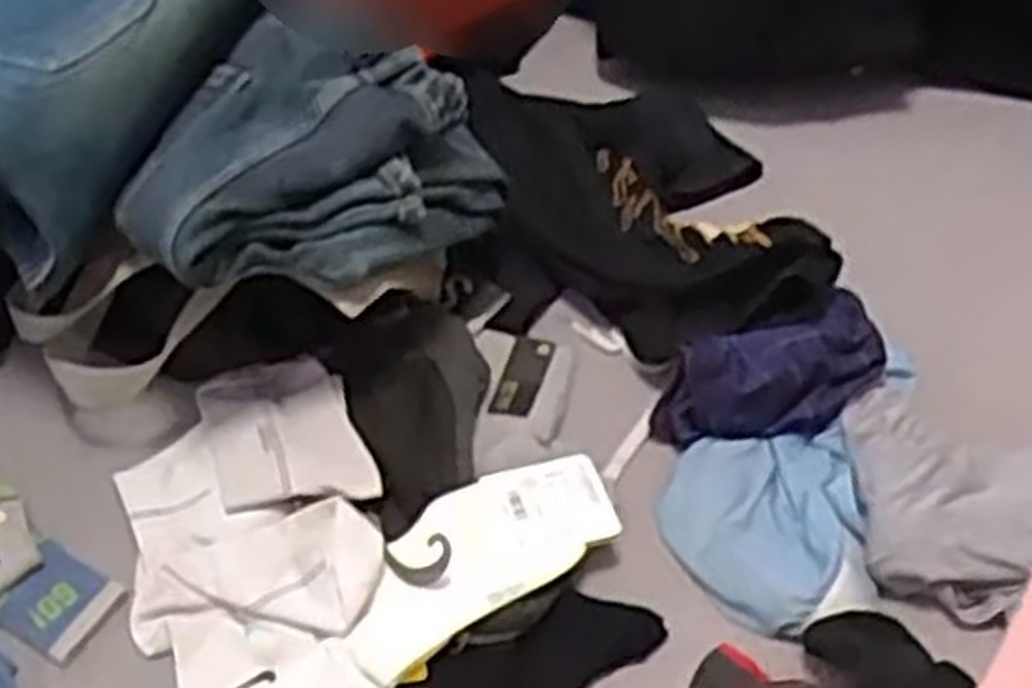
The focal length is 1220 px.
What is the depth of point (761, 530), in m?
0.745
